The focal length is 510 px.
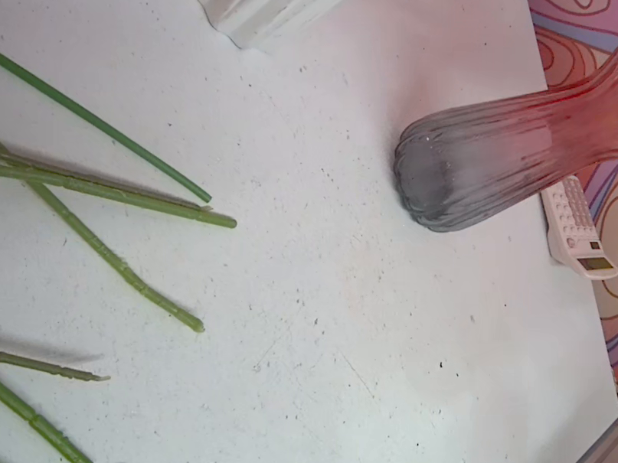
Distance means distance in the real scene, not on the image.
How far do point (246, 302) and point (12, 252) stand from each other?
12.8cm

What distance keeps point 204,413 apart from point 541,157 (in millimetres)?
294

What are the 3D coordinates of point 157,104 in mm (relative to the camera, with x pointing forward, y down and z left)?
(327, -73, 89)

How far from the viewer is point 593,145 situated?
1.175ft

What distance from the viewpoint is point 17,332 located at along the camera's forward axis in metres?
0.27

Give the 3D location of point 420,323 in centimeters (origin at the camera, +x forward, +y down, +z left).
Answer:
(44.3, 7.4, -10.1)

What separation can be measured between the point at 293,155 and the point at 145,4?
5.19 inches

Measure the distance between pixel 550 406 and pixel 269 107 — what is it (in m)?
0.44

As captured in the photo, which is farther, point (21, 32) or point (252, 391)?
point (252, 391)

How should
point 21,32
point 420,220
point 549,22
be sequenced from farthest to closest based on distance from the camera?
point 549,22, point 420,220, point 21,32

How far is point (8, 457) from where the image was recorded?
0.837 feet

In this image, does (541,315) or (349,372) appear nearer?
(349,372)

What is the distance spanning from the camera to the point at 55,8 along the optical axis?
0.988 ft

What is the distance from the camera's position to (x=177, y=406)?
0.30m

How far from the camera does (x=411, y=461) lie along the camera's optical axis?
0.41 meters

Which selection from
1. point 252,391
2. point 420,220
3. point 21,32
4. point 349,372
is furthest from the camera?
point 420,220

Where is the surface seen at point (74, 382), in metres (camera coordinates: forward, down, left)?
(0.276, 0.068, 0.111)

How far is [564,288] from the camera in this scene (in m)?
0.63

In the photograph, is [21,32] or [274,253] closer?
[21,32]

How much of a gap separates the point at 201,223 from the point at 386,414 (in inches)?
7.78

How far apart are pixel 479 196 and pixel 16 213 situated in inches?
12.59

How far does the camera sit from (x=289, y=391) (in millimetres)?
350

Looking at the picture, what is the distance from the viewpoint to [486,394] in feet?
1.58
